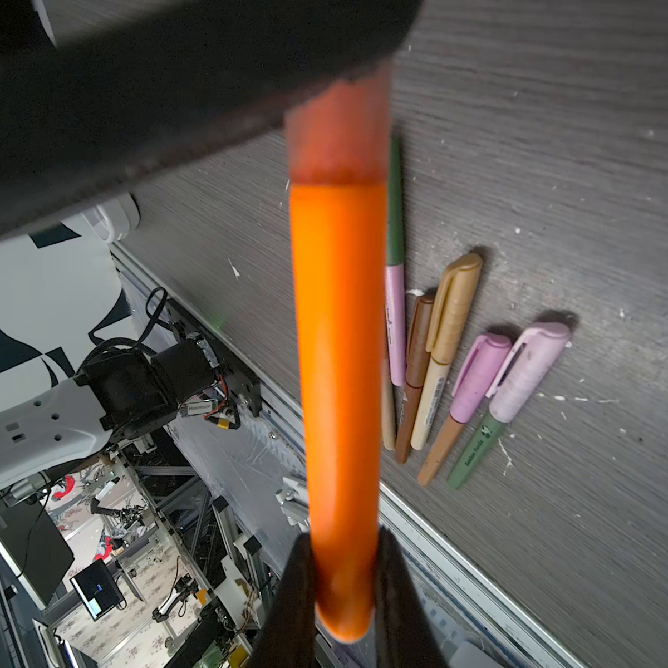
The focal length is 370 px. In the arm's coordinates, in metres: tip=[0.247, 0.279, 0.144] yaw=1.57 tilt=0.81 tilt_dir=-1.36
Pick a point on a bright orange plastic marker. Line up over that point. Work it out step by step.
Bright orange plastic marker: pixel (354, 184)
Going straight down, the gripper lands at: (536, 342)
Error right in the picture ≈ -0.002 m
Error up in the picture ≈ 0.083 m
Picture right, in the arm's axes = (cos(yaw), sin(yaw)) = (cos(1.57), sin(1.57)) = (0.001, 1.000)
Picture up, in the arm's axes = (-sin(yaw), cos(yaw)) = (-1.000, 0.001)
Move = error right × picture right + error up × picture up = -0.002 × (0.001, 1.000) + 0.083 × (-1.000, 0.001) = (-0.083, -0.002) m
New position = tip + move = (0.247, 0.279) + (-0.083, -0.002) = (0.164, 0.277) m
Length of the move = √((-0.083)² + (-0.002)²) = 0.083 m
Lined up already (within 0.02 m)? 0.083 ≥ 0.02, so no
